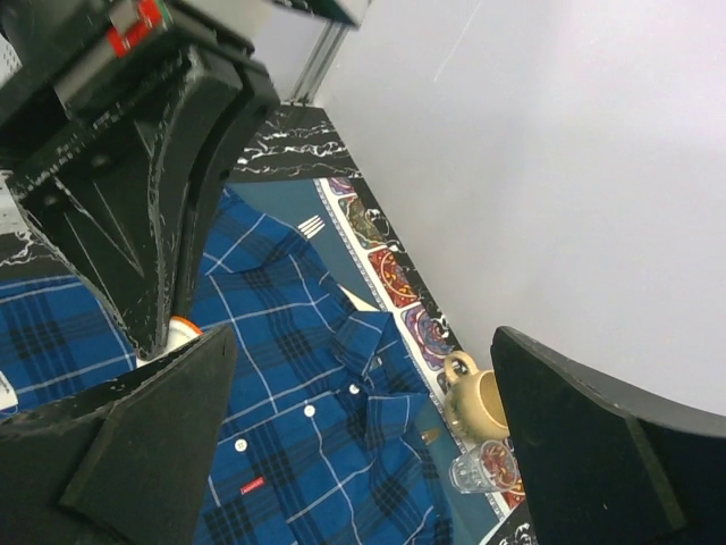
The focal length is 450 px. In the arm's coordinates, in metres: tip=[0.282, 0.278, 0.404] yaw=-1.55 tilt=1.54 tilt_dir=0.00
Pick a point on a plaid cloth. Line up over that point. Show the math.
Plaid cloth: pixel (321, 460)
Where the gripper would land: (153, 518)
Error right in the image: about 0.162 m
Error up in the image: about 0.071 m
Image right, in the arm's axes = (cos(yaw), sin(yaw)) = (cos(-1.55), sin(-1.55)) = (0.021, -1.000)
Image up, in the arm's axes = (-sin(yaw), cos(yaw)) = (1.000, 0.021)
Move = error right * image right + error up * image up = 0.162 * (0.021, -1.000) + 0.071 * (1.000, 0.021) = (0.074, -0.161) m
New position = tip + move = (0.282, 0.278) + (0.074, -0.161) = (0.356, 0.117) m
Length of the move = sqrt(0.074^2 + (-0.161)^2) = 0.177 m
Lined up before moving (within 0.02 m)? 0.177 >= 0.02, so no
